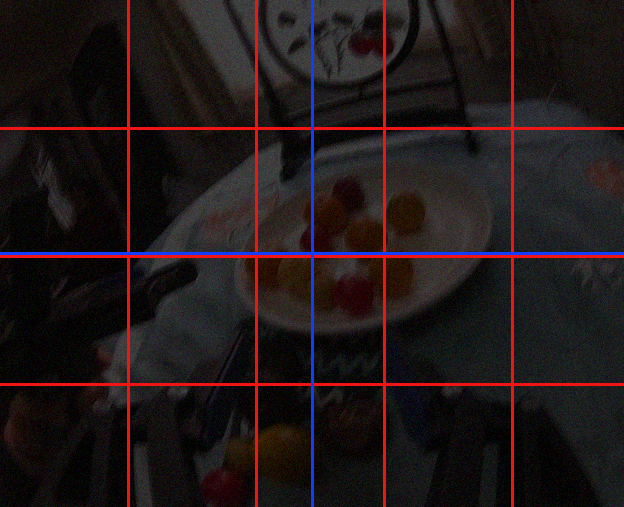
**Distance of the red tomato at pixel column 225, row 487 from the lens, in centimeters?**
12.0 centimetres.

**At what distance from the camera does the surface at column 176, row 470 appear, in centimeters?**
4.2 centimetres.

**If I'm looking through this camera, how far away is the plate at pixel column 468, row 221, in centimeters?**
23.5 centimetres.

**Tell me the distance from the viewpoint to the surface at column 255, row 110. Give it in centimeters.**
119.5 centimetres.

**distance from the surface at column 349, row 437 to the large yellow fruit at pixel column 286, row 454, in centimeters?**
3.5 centimetres.

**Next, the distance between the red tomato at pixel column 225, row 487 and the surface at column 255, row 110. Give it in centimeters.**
136.5 centimetres.

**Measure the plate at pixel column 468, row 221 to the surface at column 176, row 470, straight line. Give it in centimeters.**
27.2 centimetres.

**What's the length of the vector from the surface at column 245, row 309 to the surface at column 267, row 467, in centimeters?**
17.1 centimetres.

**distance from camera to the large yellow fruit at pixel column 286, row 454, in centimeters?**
12.3 centimetres.

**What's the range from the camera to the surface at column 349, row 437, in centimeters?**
12.9 centimetres.

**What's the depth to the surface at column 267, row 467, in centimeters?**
12.3 centimetres.

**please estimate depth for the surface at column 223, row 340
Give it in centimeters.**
25.7 centimetres.

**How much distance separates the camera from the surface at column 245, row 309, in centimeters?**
27.7 centimetres.

